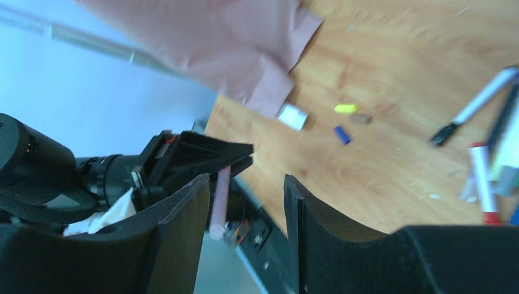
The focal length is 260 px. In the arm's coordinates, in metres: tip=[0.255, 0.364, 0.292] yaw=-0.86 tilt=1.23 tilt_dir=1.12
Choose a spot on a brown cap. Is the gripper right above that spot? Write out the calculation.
Brown cap: at (357, 117)
Spot straight below the gripper: (414, 188)
Error right in the picture ≈ -0.066 m
Error up in the picture ≈ 0.104 m
Picture right, in the arm's axes = (cos(yaw), sin(yaw)) = (cos(-0.86), sin(-0.86)) = (0.652, -0.758)
Picture up, in the arm's axes = (-sin(yaw), cos(yaw)) = (0.758, 0.652)
Move = error right * picture right + error up * picture up = -0.066 * (0.652, -0.758) + 0.104 * (0.758, 0.652) = (0.036, 0.118) m
Goal = tip + move = (0.255, 0.364) + (0.036, 0.118) = (0.291, 0.482) m
Length of the move = sqrt(0.036^2 + 0.118^2) = 0.123 m
Lined up (within 0.02 m)? 0.123 >= 0.02, so no
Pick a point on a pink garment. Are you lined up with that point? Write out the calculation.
Pink garment: at (231, 42)
Spot straight below the gripper: (414, 188)
Error right in the picture ≈ -0.254 m
Error up in the picture ≈ 0.271 m
Picture right, in the arm's axes = (cos(yaw), sin(yaw)) = (cos(-0.86), sin(-0.86)) = (0.652, -0.758)
Picture up, in the arm's axes = (-sin(yaw), cos(yaw)) = (0.758, 0.652)
Move = error right * picture right + error up * picture up = -0.254 * (0.652, -0.758) + 0.271 * (0.758, 0.652) = (0.040, 0.369) m
Goal = tip + move = (0.255, 0.364) + (0.040, 0.369) = (0.295, 0.733) m
Length of the move = sqrt(0.040^2 + 0.369^2) = 0.371 m
Lined up (within 0.02 m)? 0.371 >= 0.02, so no
